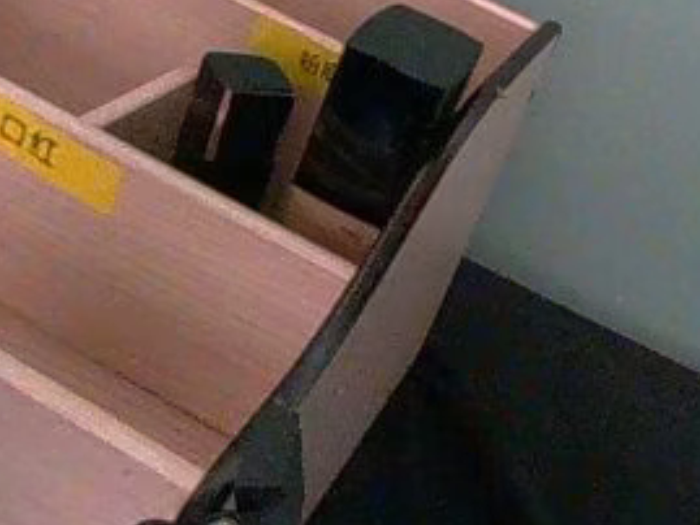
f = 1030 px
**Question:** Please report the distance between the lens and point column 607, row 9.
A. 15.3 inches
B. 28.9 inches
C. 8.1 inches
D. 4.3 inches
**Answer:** A

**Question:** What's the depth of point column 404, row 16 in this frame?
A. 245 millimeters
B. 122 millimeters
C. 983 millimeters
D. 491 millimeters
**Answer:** A

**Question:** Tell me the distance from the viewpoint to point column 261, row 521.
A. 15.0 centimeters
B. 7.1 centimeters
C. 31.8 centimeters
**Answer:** A

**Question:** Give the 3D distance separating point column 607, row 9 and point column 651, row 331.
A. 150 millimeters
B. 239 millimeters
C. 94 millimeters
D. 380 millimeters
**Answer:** A

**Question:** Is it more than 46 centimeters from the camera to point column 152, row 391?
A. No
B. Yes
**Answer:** A

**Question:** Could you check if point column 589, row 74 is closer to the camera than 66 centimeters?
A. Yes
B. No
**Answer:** A

